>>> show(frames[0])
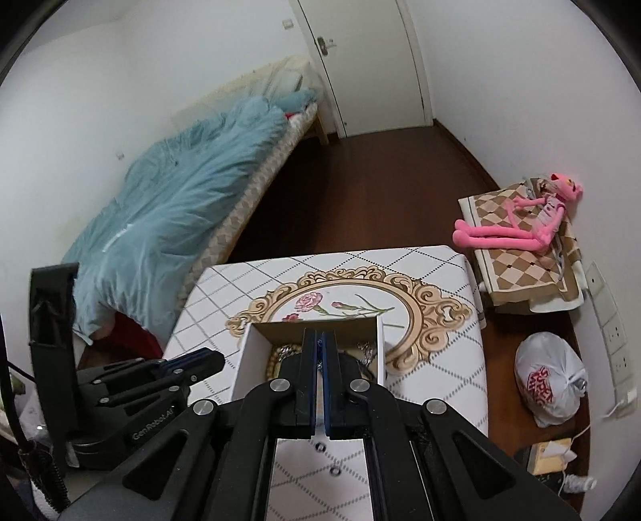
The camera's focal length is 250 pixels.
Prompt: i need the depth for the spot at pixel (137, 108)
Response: The camera sees the spot at pixel (137, 108) at a depth of 1.6 metres.

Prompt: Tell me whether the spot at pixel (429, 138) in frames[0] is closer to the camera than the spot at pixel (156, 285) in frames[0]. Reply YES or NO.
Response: NO

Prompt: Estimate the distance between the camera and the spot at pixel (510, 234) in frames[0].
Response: The range from the camera to the spot at pixel (510, 234) in frames[0] is 0.6 metres.

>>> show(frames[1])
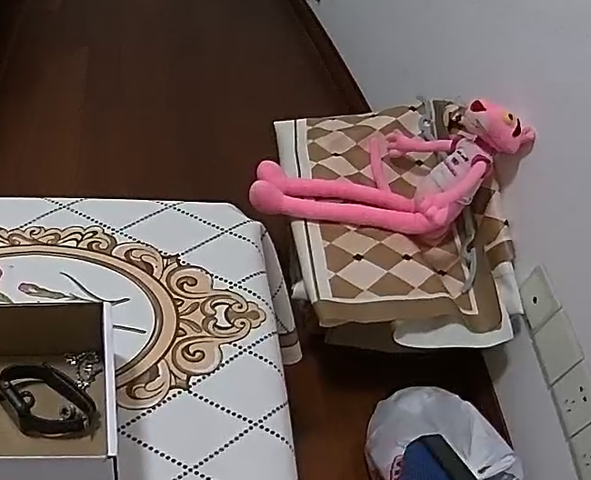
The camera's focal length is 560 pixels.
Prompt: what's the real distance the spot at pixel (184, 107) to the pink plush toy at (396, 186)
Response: The segment joining the spot at pixel (184, 107) and the pink plush toy at (396, 186) has a length of 0.7 metres.

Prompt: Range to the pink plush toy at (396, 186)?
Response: Relative to the camera, the pink plush toy at (396, 186) sits at a depth of 1.0 metres.

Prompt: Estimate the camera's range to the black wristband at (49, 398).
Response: The distance between the lens and the black wristband at (49, 398) is 0.4 metres.

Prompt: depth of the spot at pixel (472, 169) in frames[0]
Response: The spot at pixel (472, 169) in frames[0] has a depth from the camera of 1.3 metres.

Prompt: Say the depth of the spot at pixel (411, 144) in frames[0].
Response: From the lens, the spot at pixel (411, 144) in frames[0] is about 1.7 metres away.

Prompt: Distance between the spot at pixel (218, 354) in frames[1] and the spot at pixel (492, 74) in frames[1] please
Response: The Euclidean distance from the spot at pixel (218, 354) in frames[1] to the spot at pixel (492, 74) in frames[1] measures 0.8 metres.

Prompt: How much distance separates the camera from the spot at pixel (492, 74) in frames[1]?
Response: From where the picture was taken, the spot at pixel (492, 74) in frames[1] is about 1.0 metres away.

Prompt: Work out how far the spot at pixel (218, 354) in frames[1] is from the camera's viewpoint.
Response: The camera is separated from the spot at pixel (218, 354) in frames[1] by 0.5 metres.

